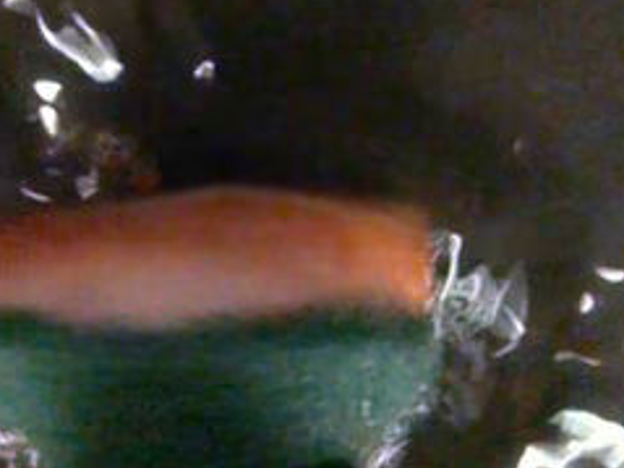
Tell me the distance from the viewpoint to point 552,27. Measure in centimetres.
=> 8.0 cm
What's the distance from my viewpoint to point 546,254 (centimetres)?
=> 8.7 cm
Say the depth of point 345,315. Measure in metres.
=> 0.079 m
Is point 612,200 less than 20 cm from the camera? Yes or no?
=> Yes
